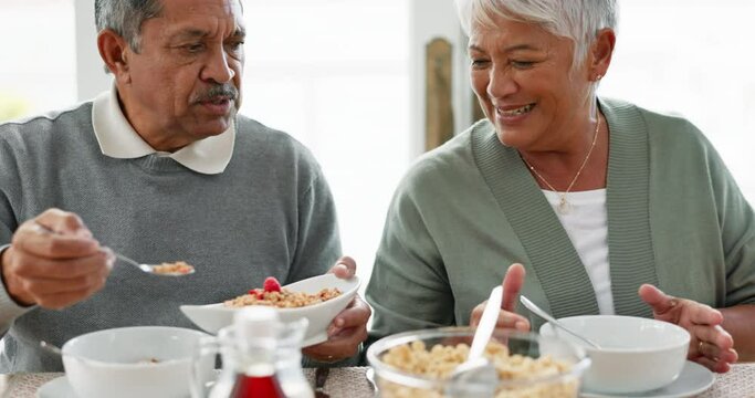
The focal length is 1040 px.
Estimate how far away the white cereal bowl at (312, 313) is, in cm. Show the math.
Edge pixels: (188, 319), (360, 281)
Actual size across the line of sight ≈ 26.2 cm
Size in the image = sqrt((360 - 188)^2 + (319 - 281)^2) = 176 px
Depth = focal length * actual size / size in the image = 1040 * 26.2 / 176 = 154.8 cm
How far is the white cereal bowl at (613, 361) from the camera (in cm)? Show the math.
Edge pixels: (539, 332), (690, 339)
Actual size across the line of sight ≈ 20.1 cm
Size in the image = sqrt((690 - 539)^2 + (339 - 332)^2) = 151 px
Depth = focal length * actual size / size in the image = 1040 * 20.1 / 151 = 138.4 cm
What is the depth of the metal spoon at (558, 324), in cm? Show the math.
Edge pixels: (519, 297), (597, 348)
Actual size across the line of sight ≈ 13.3 cm
Size in the image = sqrt((597 - 519)^2 + (348 - 297)^2) = 93 px
Depth = focal length * actual size / size in the image = 1040 * 13.3 / 93 = 148.7 cm
